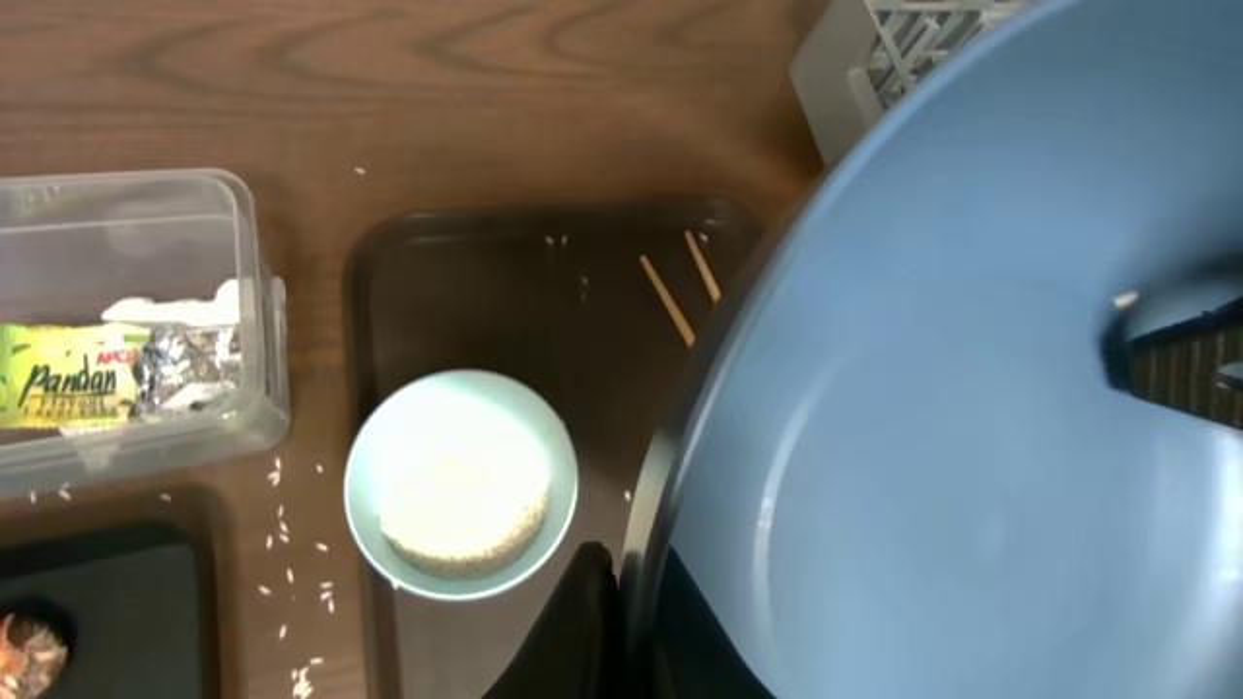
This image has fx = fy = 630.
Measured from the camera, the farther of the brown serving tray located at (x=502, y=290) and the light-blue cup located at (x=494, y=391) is the brown serving tray.
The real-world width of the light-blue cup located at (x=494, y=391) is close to 11.9 cm.
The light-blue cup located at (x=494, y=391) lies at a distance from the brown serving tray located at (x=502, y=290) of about 9.4 cm.
